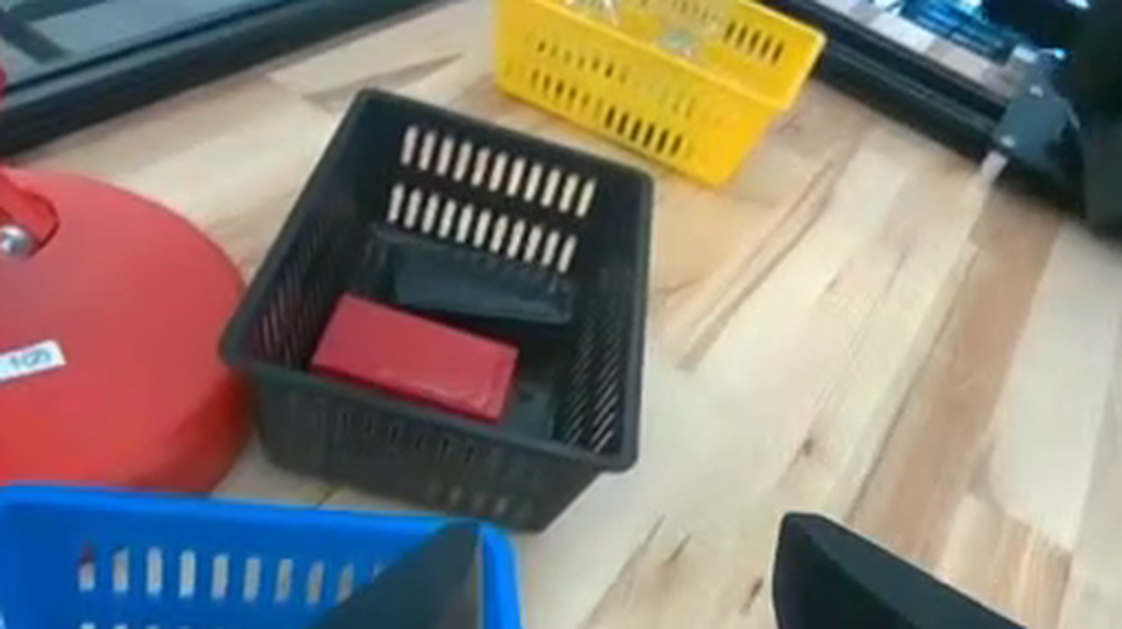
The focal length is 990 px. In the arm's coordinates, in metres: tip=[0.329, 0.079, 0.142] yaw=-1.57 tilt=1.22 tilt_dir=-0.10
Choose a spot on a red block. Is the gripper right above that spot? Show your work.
Red block: pixel (418, 354)
Spot straight below the gripper: below the image
Offset right in the image ~ -0.021 m
Offset up in the image ~ 0.179 m
Image right, in the arm's axes = (cos(yaw), sin(yaw)) = (cos(-1.57), sin(-1.57)) = (0.001, -1.000)
Image up, in the arm's axes = (-sin(yaw), cos(yaw)) = (1.000, 0.001)
Move = offset right * image right + offset up * image up = -0.021 * (0.001, -1.000) + 0.179 * (1.000, 0.001) = (0.179, 0.021) m
New position = tip + move = (0.329, 0.079) + (0.179, 0.021) = (0.508, 0.100) m
Length of the move = sqrt(0.179**2 + 0.021**2) = 0.180 m
Lined up (within 0.02 m)? 0.180 >= 0.02, so no
